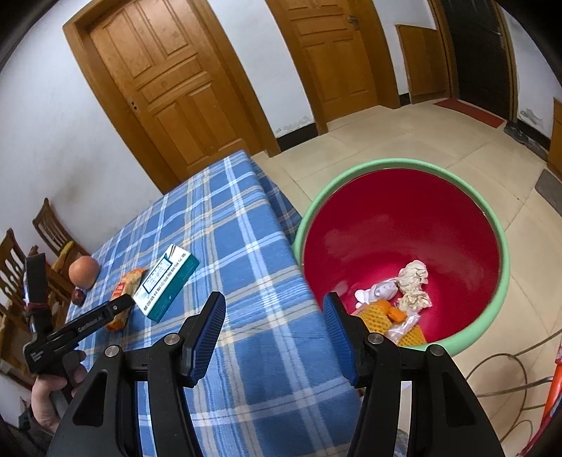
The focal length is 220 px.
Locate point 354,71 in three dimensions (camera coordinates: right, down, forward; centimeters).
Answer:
(71.6, -155.1, 145.5)

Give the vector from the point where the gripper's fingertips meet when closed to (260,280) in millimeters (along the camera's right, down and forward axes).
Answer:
(-16, -1, 63)

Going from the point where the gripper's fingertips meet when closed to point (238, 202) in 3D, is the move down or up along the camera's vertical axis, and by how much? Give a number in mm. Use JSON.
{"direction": "up", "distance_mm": 87}

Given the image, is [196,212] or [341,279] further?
[341,279]

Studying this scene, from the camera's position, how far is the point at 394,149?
1168 millimetres

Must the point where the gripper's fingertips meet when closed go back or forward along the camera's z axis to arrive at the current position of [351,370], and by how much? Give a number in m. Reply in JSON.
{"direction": "back", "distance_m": 0.063}

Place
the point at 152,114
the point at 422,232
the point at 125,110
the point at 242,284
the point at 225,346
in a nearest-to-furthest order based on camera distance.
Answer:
the point at 225,346 → the point at 242,284 → the point at 422,232 → the point at 125,110 → the point at 152,114

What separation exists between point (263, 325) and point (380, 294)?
274 millimetres

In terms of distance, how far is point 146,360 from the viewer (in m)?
0.064

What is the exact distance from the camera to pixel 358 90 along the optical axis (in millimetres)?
1591

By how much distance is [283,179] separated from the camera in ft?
4.440

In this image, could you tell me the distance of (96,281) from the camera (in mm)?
329

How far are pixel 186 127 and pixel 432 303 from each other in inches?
71.81

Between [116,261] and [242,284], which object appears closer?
[242,284]

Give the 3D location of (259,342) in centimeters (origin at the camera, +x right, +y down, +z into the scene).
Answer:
(-1.3, 7.8, 15.3)

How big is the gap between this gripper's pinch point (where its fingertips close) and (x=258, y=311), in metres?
0.050

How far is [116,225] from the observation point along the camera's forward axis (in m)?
1.512

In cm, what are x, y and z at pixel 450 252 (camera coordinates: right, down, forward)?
(26.4, 1.8, 25.2)

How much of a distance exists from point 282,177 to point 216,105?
2.682 ft

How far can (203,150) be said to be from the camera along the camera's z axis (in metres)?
1.622

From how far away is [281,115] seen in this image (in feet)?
4.671

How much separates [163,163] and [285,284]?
178.3 cm

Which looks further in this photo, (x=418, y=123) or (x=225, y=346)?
(x=418, y=123)

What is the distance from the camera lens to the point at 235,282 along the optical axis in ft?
0.657

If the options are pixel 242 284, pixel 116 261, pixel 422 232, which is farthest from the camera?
pixel 116 261

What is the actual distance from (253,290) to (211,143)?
1.725m

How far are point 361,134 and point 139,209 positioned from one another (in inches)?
73.09
